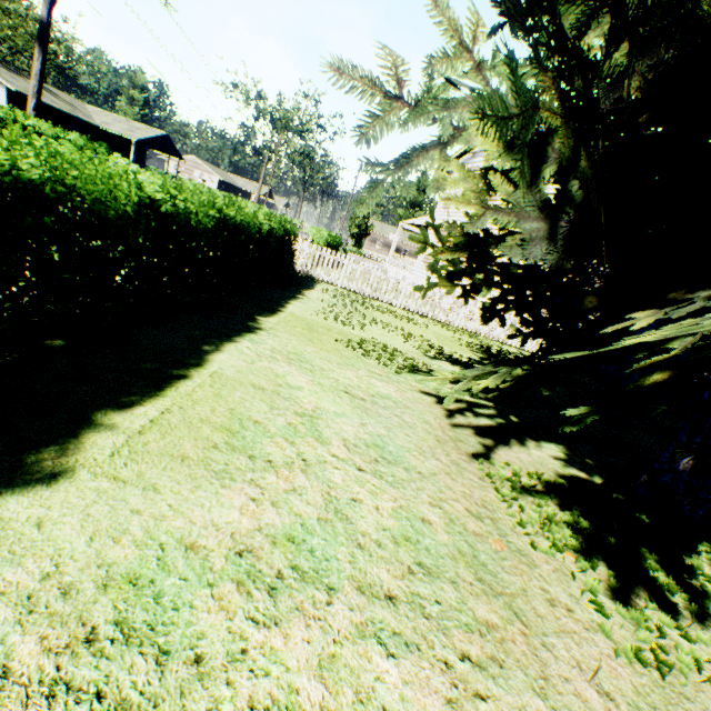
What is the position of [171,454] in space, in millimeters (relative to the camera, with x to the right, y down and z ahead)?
(-1395, 754, 2697)

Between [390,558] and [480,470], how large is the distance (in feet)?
6.48

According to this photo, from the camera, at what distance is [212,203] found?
588cm

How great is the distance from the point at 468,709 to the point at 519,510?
202cm

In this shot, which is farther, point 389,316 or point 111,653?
point 389,316

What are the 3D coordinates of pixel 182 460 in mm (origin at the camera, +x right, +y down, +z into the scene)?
(-1303, 792, 2682)

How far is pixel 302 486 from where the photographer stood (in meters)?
2.85

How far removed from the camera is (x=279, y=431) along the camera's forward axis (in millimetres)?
3457

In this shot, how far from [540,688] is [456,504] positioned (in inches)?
55.2

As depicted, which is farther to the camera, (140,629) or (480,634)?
(480,634)

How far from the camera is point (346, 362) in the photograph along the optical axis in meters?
6.02

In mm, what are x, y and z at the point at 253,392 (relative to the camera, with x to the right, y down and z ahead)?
(-1147, 420, 4012)

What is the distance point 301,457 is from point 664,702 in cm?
282

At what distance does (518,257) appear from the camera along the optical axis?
3.83m

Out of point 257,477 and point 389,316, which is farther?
point 389,316

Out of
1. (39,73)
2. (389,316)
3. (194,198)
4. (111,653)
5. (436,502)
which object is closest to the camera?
(111,653)

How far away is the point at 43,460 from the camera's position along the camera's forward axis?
228 cm

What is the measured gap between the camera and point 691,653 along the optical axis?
251cm

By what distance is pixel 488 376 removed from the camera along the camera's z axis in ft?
18.8

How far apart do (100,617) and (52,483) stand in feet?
3.14

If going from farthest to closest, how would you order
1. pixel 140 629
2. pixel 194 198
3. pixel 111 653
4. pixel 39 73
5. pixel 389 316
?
pixel 39 73 > pixel 389 316 > pixel 194 198 > pixel 140 629 > pixel 111 653

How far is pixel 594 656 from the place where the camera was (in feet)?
7.44

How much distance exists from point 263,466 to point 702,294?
3808 millimetres
